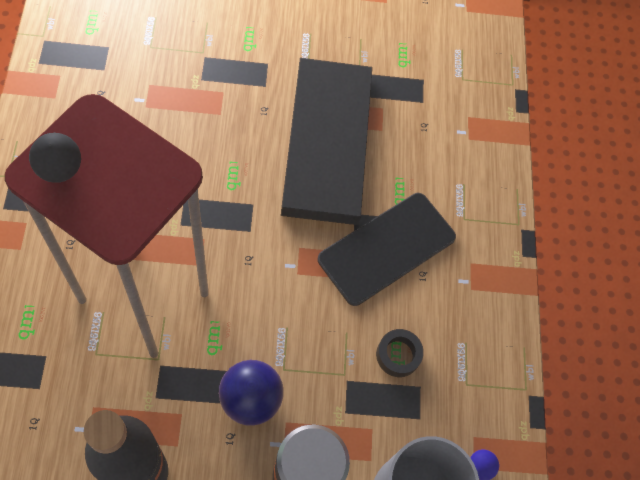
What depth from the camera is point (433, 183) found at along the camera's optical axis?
3.263 ft

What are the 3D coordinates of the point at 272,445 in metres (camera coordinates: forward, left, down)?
(0.851, 0.050, 0.215)

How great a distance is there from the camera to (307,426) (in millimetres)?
744

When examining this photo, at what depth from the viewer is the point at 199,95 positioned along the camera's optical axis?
1.015 m

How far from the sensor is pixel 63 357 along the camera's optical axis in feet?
2.851

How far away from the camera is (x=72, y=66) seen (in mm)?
1016

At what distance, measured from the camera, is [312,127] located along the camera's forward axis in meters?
0.983

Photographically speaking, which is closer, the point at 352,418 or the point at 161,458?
the point at 161,458

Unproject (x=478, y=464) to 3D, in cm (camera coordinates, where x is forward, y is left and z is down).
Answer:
(83.4, -16.2, 23.0)

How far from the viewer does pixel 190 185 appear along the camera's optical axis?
2.117 feet

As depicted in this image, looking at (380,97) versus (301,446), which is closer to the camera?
(301,446)

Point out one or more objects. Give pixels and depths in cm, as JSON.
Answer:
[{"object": "ball", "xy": [251, 392], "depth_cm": 80.5}, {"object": "box", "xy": [328, 142], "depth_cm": 97.6}]

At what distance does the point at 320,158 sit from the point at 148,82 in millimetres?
242

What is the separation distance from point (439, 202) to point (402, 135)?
0.101 metres

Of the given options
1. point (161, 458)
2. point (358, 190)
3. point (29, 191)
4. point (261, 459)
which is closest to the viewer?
point (29, 191)

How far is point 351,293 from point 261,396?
17.4cm

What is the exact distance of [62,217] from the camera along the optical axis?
2.049 feet

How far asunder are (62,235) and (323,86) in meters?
0.360
